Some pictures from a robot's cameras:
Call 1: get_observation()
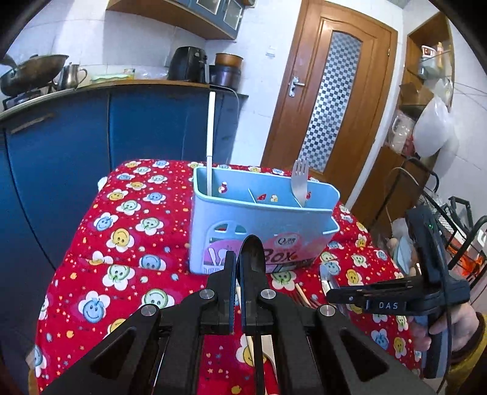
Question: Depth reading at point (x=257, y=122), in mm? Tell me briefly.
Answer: Its depth is about 1496 millimeters.

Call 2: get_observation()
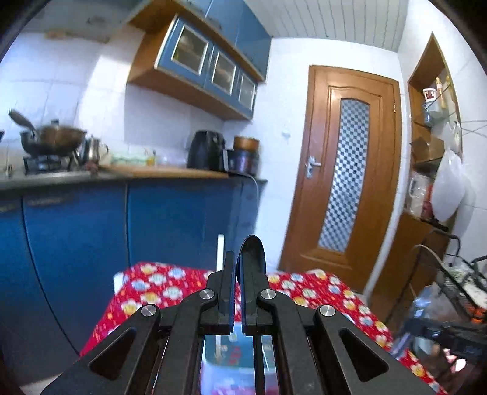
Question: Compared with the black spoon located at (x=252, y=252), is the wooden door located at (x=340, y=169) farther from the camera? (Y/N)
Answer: Y

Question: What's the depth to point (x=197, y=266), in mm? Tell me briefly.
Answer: Close to 1037 millimeters.

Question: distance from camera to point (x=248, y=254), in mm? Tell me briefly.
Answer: Around 122 millimeters.

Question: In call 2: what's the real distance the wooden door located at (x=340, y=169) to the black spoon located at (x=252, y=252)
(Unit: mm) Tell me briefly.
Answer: Around 1470 millimeters.

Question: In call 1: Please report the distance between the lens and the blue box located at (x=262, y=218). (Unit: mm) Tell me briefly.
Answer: About 170 millimeters.

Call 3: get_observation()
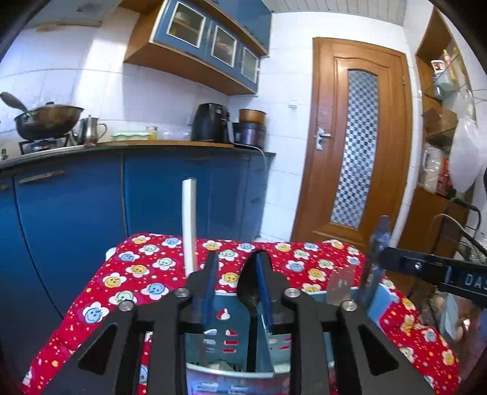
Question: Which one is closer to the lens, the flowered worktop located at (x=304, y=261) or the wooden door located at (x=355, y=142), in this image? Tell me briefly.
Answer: The flowered worktop sits closer.

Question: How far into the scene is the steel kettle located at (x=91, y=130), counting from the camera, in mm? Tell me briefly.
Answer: Looks like 633 millimeters.

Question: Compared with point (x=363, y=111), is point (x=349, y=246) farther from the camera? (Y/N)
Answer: N

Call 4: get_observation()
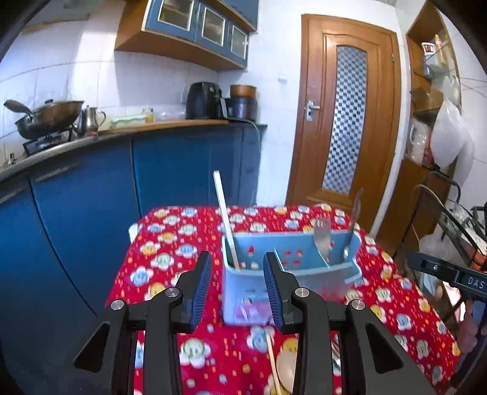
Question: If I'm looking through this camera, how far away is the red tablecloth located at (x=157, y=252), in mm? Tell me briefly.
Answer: The camera is 322 millimeters from the red tablecloth located at (x=157, y=252).

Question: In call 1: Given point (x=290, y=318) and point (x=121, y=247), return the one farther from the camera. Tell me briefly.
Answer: Point (x=121, y=247), it's more distant.

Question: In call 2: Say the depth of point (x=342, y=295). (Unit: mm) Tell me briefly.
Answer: Looks like 404 millimeters.

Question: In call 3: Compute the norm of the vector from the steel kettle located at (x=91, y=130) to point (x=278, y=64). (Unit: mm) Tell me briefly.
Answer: Just about 1525 millimeters.

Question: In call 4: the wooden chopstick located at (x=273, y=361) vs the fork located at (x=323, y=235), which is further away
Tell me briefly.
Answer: Farther: the fork

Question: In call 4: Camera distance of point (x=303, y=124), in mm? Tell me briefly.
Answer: The camera is 1350 millimeters from point (x=303, y=124).

